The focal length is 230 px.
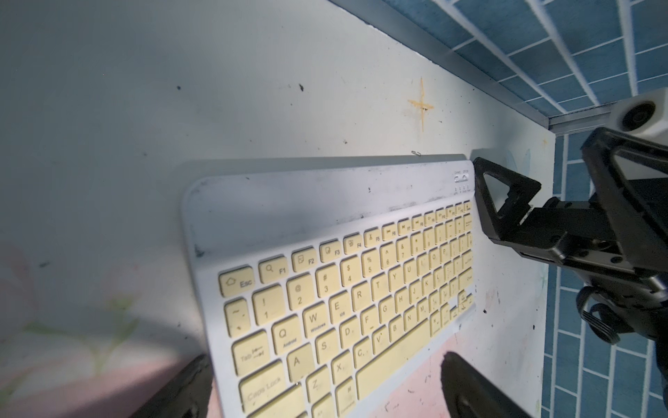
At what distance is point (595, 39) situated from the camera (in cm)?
22.5

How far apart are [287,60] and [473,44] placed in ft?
0.690

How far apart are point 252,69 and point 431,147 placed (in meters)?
0.150

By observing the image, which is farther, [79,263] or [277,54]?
[277,54]

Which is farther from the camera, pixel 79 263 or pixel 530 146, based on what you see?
pixel 530 146

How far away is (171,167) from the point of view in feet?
0.297

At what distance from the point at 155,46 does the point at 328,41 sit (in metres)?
0.084

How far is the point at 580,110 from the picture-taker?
39.9 centimetres

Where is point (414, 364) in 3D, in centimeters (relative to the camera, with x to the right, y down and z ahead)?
(6.4, 9.8, 17.1)

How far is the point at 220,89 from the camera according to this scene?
0.099 m

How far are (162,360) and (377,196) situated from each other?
4.93 inches

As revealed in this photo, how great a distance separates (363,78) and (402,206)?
8.0 cm

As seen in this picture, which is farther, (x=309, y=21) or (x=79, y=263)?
(x=309, y=21)

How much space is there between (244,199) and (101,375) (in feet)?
0.248

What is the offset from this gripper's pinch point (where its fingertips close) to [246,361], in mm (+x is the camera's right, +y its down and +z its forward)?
(-33, 3, 1)

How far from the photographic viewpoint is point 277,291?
0.104m

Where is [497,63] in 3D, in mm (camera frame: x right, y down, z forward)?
(188, -164, 257)

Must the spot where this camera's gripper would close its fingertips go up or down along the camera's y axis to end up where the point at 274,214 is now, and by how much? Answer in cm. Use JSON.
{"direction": "up", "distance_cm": 5.4}

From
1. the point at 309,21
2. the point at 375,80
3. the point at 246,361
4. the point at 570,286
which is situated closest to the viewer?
the point at 246,361

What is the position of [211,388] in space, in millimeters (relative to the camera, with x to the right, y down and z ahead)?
(-44, 60, 89)

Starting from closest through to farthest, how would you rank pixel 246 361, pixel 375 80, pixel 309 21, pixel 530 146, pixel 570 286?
pixel 246 361, pixel 309 21, pixel 375 80, pixel 530 146, pixel 570 286

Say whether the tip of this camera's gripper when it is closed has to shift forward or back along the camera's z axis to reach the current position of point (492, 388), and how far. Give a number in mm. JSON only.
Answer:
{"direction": "back", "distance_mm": 23}

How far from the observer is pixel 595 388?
1.541 ft

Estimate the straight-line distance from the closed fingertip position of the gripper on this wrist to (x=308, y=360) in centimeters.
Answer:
2.5

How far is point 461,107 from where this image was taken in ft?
0.726

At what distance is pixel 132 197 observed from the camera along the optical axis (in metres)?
0.084

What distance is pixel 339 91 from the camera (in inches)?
5.35
